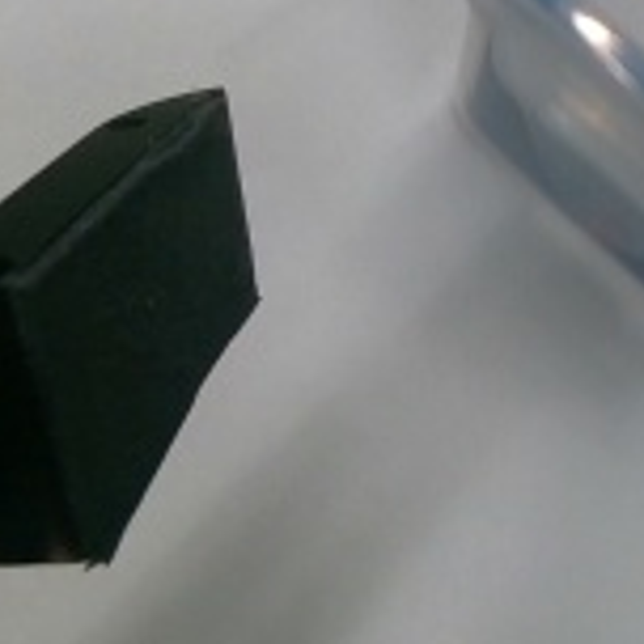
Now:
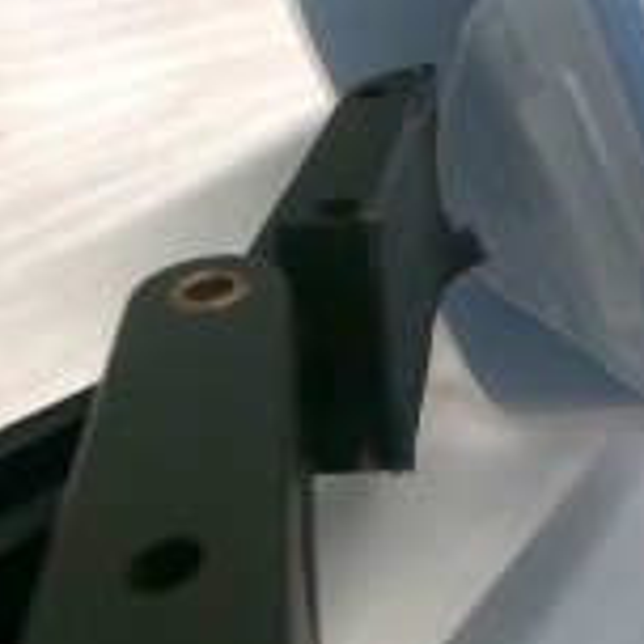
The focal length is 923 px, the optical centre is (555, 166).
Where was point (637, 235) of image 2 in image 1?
moved
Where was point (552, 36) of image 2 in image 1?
moved
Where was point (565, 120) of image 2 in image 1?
moved
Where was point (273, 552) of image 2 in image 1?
on the gripper
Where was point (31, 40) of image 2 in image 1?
out of view
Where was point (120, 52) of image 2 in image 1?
out of view
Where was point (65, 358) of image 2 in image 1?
out of view
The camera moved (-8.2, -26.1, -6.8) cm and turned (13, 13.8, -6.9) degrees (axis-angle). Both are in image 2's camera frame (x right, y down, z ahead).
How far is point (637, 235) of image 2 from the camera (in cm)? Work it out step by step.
Same point in image 1: it moved, so can't triangulate
Estimated depth ~ 12.6 cm
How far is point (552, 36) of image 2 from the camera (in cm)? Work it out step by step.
Same point in image 1: it moved, so can't triangulate
Estimated depth ~ 11.9 cm
